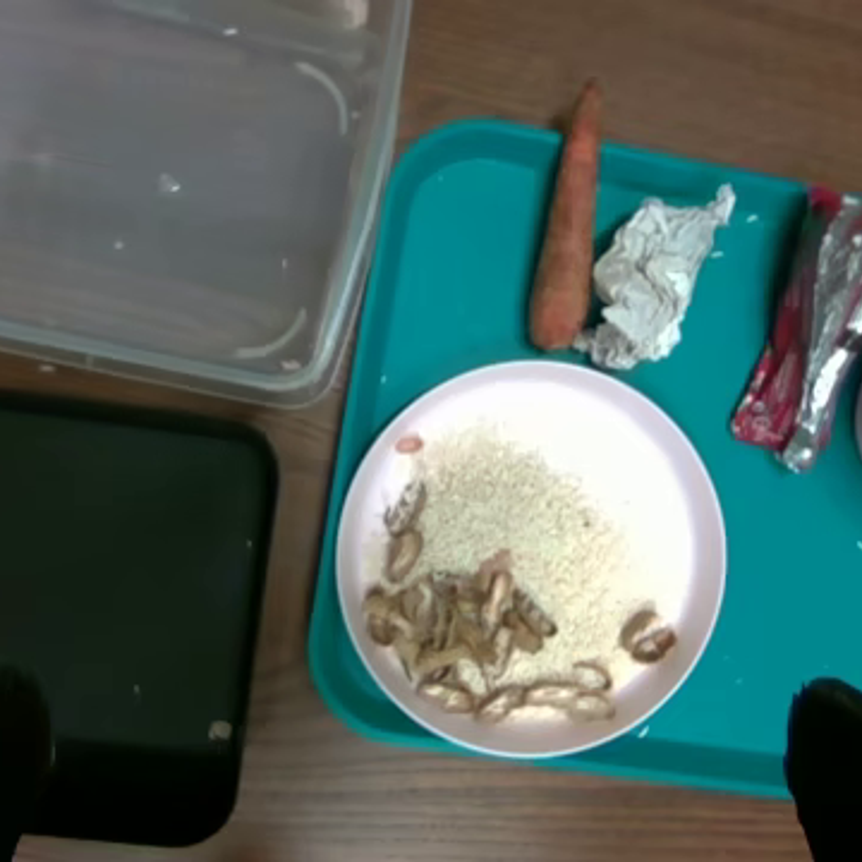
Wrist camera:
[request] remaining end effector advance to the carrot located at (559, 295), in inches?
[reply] 11.2 inches
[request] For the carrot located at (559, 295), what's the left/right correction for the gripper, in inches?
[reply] Right by 2.5 inches
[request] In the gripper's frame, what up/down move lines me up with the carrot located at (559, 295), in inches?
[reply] Down by 1.2 inches
